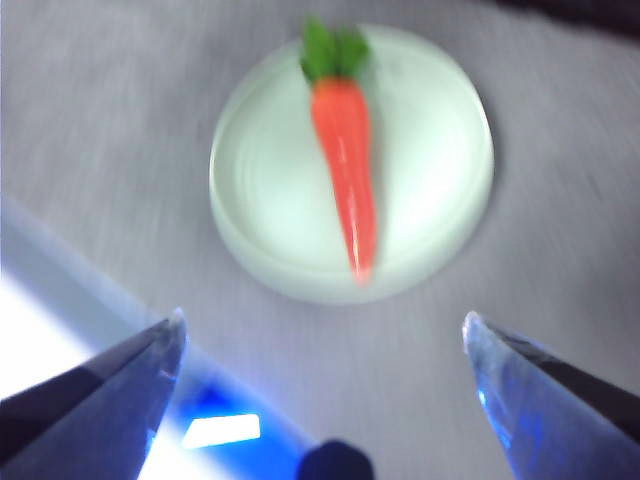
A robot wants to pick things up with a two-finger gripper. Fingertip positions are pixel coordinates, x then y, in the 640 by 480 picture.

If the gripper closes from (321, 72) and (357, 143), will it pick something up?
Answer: No

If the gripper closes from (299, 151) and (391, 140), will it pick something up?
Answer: Yes

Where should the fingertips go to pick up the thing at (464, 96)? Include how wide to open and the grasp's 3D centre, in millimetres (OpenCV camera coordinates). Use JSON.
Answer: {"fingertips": [[312, 163], [387, 145]], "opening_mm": 57, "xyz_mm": [16, -62, 331]}

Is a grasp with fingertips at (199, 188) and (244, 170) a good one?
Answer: Yes

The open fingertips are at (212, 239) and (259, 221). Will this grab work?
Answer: No

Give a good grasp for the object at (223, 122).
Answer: [[206, 166], [241, 161]]

